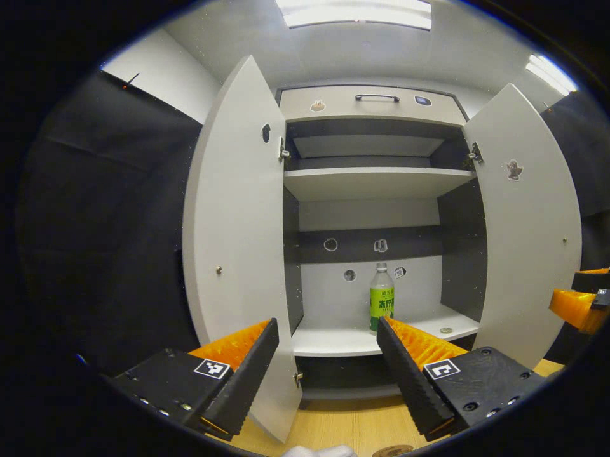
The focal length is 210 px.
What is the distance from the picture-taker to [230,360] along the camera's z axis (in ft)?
0.29

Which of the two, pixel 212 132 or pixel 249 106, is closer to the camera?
pixel 212 132

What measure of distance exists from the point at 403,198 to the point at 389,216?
88mm

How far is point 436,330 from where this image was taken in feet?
1.19

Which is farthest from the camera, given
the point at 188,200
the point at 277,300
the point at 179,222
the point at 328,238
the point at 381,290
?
the point at 179,222

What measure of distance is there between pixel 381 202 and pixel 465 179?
11.31 inches

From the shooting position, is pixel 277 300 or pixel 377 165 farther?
pixel 377 165

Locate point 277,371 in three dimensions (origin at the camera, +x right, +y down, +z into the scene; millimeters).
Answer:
(-57, 274, 262)

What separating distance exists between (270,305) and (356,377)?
1.373 feet

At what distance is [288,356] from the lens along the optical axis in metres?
0.33

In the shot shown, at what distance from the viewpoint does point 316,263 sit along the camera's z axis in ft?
2.06

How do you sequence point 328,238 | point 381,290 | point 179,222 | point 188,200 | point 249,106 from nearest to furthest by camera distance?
point 188,200, point 249,106, point 381,290, point 328,238, point 179,222

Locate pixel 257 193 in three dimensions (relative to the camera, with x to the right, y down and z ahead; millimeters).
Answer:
(-69, -57, 285)

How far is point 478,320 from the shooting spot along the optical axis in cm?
31.8

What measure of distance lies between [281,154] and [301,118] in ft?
0.43

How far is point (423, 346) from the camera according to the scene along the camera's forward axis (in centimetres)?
8.6

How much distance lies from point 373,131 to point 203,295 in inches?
21.19

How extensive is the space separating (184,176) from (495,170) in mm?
1135

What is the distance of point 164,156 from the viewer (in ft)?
2.29

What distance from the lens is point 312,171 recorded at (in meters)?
0.43

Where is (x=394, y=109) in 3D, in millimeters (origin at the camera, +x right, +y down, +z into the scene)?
(207, -336, 382)

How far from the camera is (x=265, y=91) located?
0.27 m

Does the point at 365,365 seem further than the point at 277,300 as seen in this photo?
Yes
